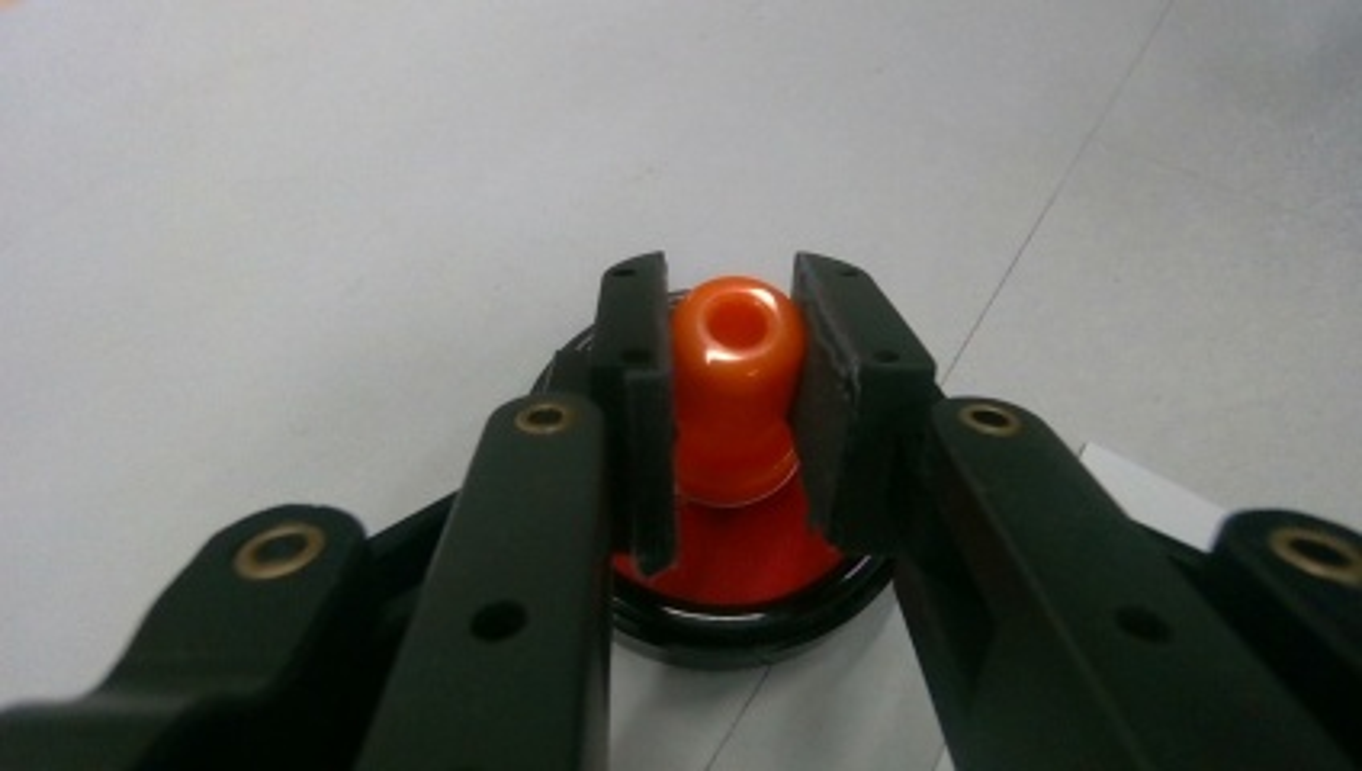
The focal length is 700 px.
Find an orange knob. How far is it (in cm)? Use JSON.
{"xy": [734, 319], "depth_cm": 9.7}
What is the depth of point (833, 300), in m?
0.09
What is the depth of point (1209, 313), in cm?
15.0
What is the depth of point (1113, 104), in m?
0.19
